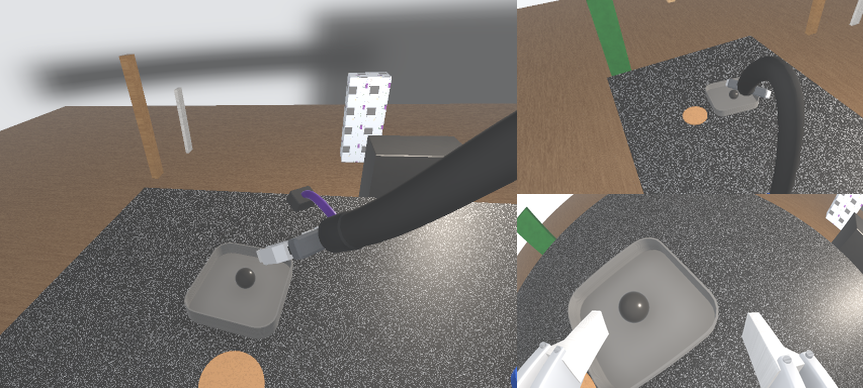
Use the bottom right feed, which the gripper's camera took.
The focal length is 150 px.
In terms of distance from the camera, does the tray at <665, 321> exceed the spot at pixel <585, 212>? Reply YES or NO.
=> NO.
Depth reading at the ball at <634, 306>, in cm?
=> 17.2 cm.
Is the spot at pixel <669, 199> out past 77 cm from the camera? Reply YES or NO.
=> NO.
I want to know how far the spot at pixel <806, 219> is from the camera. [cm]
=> 133.2 cm.
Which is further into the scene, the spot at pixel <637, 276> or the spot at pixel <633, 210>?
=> The spot at pixel <633, 210>.
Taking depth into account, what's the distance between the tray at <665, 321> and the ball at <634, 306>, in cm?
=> 5.0 cm.
